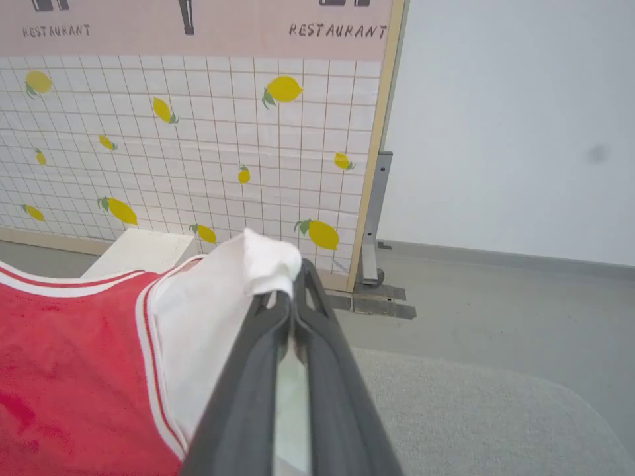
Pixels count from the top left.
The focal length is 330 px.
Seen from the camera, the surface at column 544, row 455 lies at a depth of 34.1 centimetres.
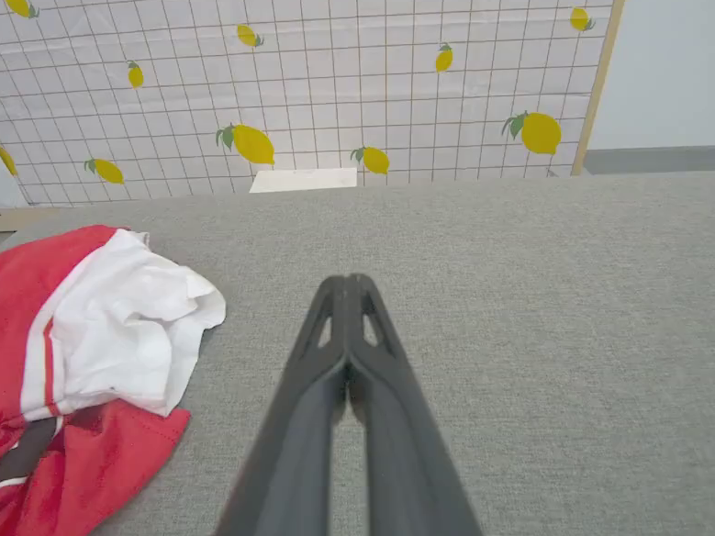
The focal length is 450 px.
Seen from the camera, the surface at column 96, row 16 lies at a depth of 76.2 centimetres.
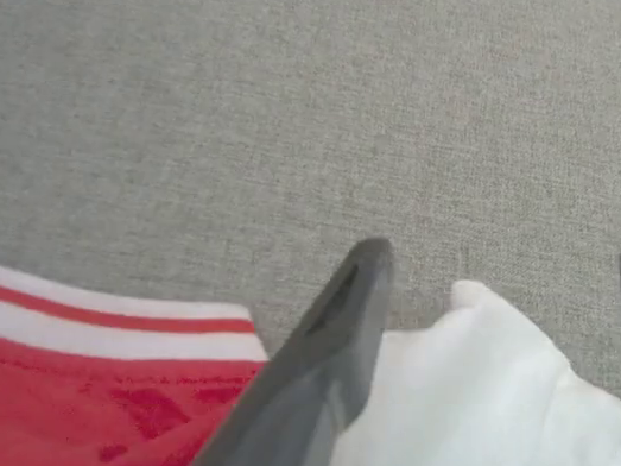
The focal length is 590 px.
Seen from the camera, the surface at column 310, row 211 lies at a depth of 17.4 centimetres.
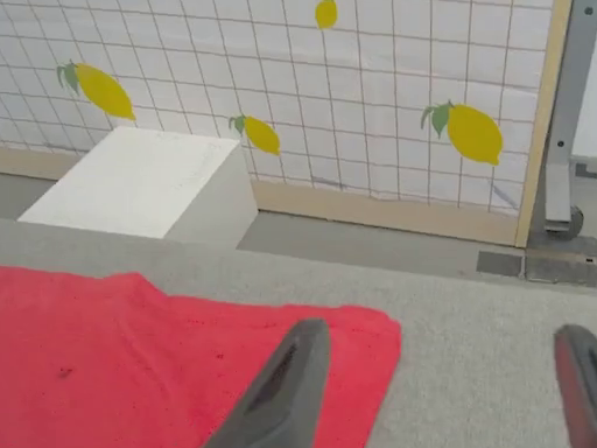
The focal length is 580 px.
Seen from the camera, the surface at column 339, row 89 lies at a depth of 83.9 centimetres.
